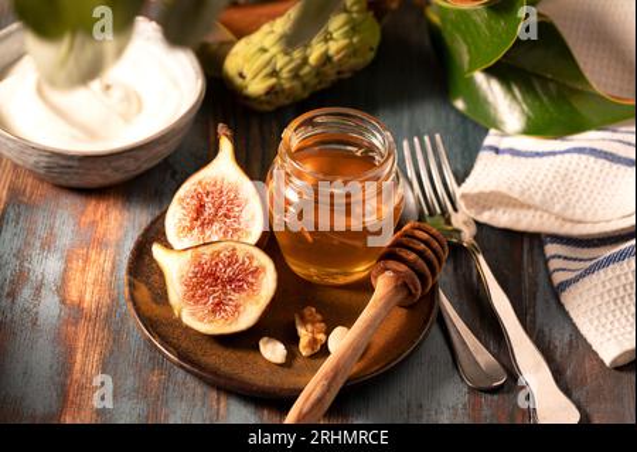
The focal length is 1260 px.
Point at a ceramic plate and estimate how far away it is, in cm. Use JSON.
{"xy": [273, 323], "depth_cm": 61.2}
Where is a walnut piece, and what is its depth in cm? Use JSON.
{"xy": [310, 330], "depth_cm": 60.2}
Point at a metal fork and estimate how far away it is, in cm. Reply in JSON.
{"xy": [503, 308], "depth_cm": 64.2}
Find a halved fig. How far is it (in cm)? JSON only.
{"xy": [215, 203], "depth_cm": 64.4}
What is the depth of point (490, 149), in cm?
73.4
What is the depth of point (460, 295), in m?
0.658
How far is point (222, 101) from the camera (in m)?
0.767
